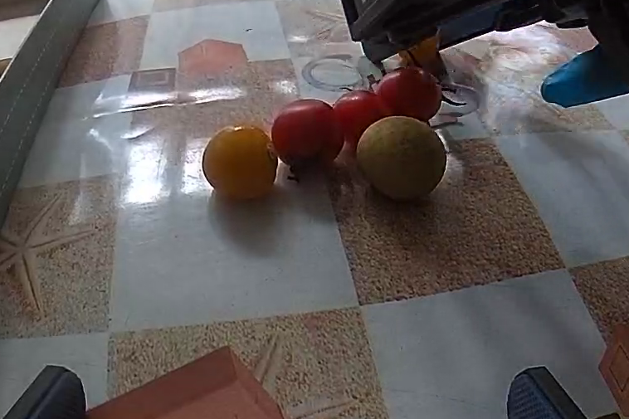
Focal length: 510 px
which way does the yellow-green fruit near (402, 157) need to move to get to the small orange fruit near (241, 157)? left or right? Left
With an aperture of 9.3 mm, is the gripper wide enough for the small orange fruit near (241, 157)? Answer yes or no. No
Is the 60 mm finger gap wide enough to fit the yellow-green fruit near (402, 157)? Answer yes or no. Yes
